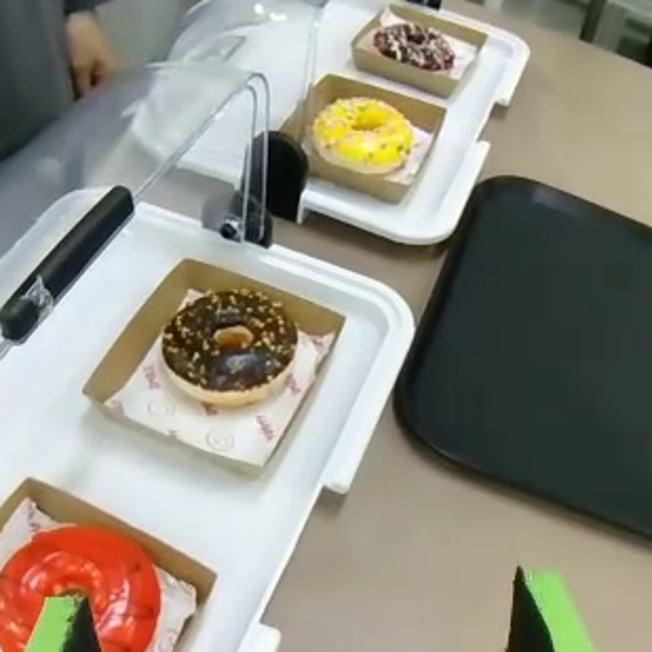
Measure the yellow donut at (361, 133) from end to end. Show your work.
True size ≈ 9.1 cm
Opposite edges: (316, 122), (410, 146)
Apparent size = √((410 − 316)² + (146 − 122)²) = 97 px
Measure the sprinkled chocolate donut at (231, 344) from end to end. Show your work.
True size ≈ 9.0 cm
Opposite edges: (163, 348), (296, 348)
Apparent size = 296 − 163 = 133 px
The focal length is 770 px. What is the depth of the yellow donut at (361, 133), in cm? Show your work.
Depth = focal length × true size ÷ apparent size = 770 × 9.1 ÷ 97 = 72.2 cm
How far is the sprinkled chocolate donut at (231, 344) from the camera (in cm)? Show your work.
Depth = focal length × true size ÷ apparent size = 770 × 9.0 ÷ 133 = 52.1 cm
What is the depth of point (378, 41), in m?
0.81
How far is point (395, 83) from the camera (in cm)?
79.3
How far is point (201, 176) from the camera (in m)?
0.67
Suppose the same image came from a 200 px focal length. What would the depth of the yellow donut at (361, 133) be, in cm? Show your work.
Depth = focal length × true size ÷ apparent size = 200 × 9.1 ÷ 97 = 18.8 cm
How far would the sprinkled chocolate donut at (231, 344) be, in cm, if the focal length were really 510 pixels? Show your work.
Depth = focal length × true size ÷ apparent size = 510 × 9.0 ÷ 133 = 34.5 cm
